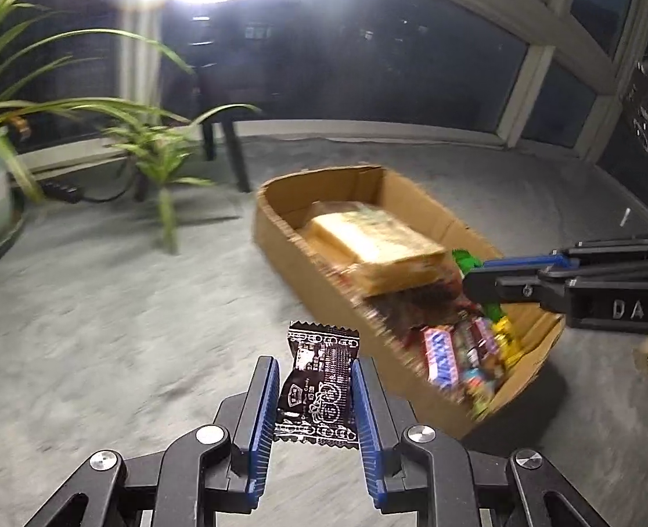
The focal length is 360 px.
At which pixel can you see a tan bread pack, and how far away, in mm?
(374,236), 284 mm

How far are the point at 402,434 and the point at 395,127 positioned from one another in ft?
2.22

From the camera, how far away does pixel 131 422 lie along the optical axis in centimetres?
18.7

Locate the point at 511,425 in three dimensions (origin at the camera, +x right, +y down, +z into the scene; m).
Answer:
(0.153, 0.130, 0.239)

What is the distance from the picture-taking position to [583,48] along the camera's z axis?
69.7cm

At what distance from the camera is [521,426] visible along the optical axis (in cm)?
24.0

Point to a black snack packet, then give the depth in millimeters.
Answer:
(319,383), 110 millimeters

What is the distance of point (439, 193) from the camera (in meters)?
0.52

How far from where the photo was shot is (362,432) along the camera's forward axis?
9.0 centimetres

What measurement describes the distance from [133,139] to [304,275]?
0.20 m

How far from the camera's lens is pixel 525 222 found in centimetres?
52.6

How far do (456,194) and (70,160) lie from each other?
0.57 m

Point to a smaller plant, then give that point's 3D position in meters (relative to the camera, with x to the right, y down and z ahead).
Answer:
(160,161), at (-0.149, -0.095, 0.294)

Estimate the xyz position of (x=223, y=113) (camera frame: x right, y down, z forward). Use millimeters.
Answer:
(-103, -156, 337)

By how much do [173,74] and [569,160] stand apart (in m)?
1.32

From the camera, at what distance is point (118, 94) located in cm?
37.1

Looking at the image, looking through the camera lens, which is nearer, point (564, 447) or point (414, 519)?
point (414, 519)

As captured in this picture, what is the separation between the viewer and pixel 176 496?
0.05m

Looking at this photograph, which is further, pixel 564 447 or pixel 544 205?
pixel 544 205

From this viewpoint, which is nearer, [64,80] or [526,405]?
[526,405]

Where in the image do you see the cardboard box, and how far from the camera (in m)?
(287, 236), 0.265 m
